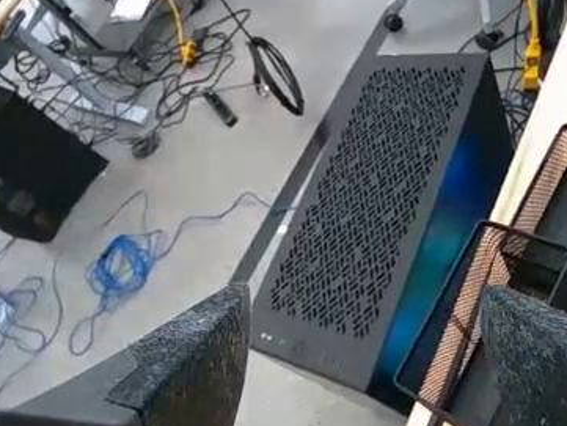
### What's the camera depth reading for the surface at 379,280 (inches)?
29.0 in.

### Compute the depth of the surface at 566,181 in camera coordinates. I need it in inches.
14.1 in.

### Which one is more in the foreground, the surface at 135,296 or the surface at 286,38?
The surface at 135,296.

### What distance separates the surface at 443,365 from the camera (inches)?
12.3 in.

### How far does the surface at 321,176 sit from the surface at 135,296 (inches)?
45.0 in.

